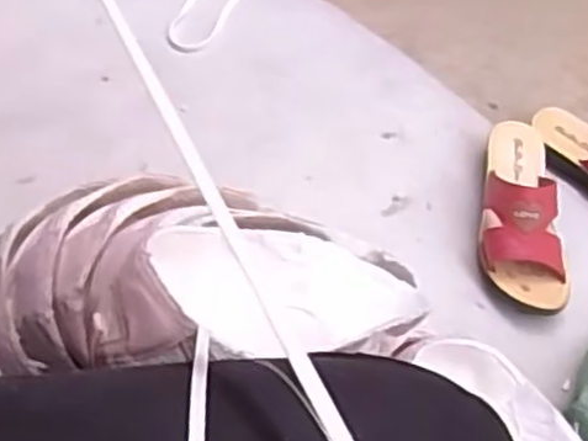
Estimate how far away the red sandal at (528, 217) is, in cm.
86.5
